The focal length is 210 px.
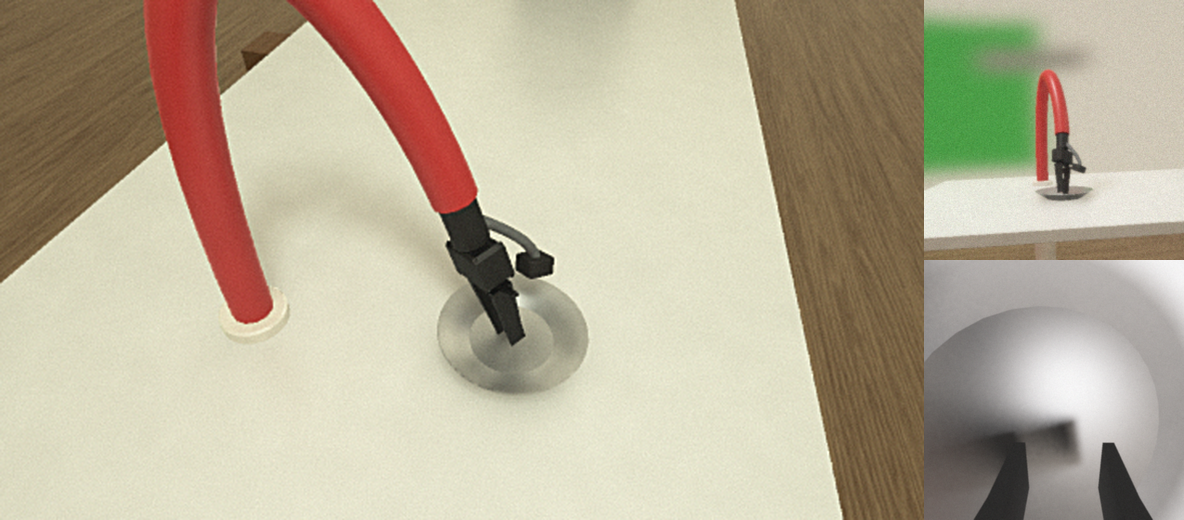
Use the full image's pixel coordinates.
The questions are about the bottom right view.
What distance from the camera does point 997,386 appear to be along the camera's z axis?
78 millimetres

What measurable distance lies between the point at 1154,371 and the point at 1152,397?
1.3 cm

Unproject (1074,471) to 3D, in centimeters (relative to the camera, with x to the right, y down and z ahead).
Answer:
(0.9, 3.7, 9.6)

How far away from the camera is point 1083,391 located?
8.8 cm

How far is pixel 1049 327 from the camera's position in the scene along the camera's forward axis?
3.09 inches

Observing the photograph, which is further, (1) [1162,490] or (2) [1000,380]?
(1) [1162,490]

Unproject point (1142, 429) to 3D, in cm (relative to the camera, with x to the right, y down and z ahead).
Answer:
(4.3, 1.9, 10.2)

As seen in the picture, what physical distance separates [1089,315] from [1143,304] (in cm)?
2.2

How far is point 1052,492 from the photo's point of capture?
94mm

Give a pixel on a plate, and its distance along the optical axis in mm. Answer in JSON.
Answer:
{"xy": [1064, 383], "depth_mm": 85}

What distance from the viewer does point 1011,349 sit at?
3.01 inches

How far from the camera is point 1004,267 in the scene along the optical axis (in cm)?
6.6

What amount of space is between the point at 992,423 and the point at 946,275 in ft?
0.161

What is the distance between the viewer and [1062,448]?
9.1cm

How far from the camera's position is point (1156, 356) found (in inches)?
3.63
